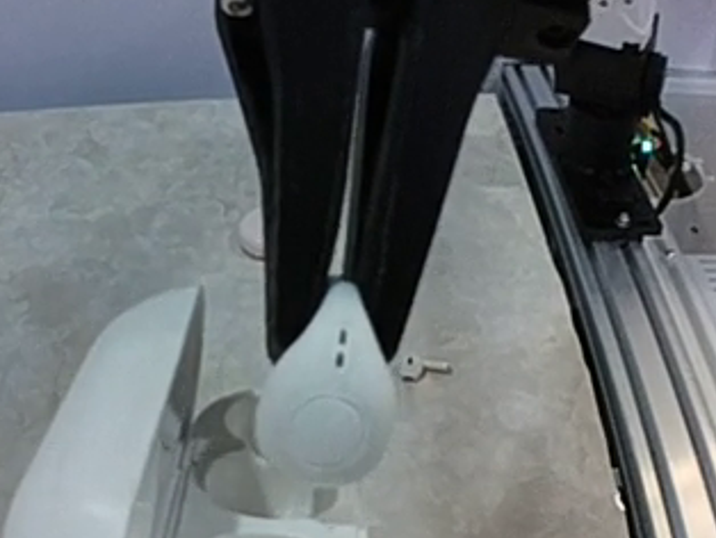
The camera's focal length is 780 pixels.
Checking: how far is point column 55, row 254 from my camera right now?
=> approximately 581 millimeters
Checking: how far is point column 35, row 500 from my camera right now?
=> approximately 66 millimeters
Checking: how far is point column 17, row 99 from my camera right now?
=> approximately 839 millimeters
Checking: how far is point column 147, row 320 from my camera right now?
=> approximately 95 millimeters
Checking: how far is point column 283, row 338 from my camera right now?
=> approximately 94 millimeters
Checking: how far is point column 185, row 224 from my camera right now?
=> approximately 610 millimeters
